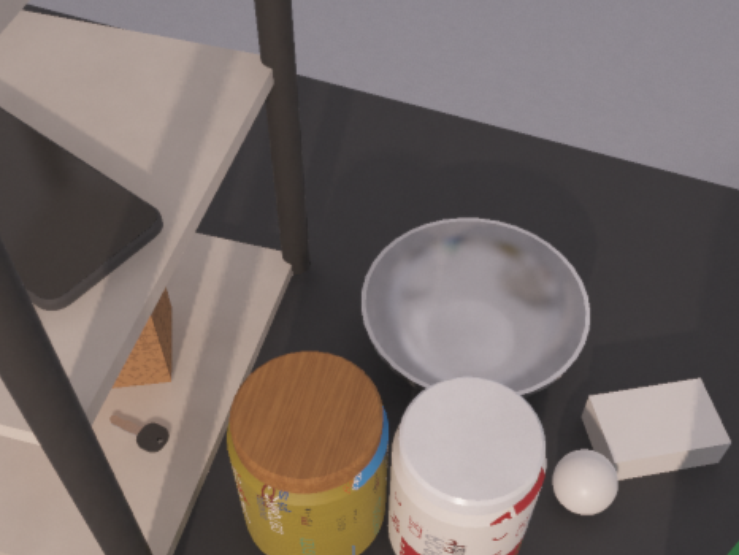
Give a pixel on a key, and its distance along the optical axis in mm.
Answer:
[143, 433], 578 mm

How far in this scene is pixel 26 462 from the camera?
0.568 metres

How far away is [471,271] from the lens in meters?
0.669

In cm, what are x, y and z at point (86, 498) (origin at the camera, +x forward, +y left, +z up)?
(39.5, 12.4, -9.7)

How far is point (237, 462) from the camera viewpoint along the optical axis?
0.473 metres

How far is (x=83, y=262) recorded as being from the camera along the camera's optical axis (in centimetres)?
42.8

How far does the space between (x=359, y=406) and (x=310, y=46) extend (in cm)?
164.1

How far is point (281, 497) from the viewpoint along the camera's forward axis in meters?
0.460

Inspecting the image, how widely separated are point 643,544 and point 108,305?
0.350 metres

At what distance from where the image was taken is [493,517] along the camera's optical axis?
1.482 ft

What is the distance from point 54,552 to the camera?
0.531 meters

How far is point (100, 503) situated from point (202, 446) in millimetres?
174

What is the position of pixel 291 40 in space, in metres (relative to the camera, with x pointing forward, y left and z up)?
(0.523, 0.045, 0.136)

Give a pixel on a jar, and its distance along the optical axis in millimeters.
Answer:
[463,482], 445 millimeters

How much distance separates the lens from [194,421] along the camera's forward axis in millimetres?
587

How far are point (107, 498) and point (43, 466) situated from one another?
18.6cm
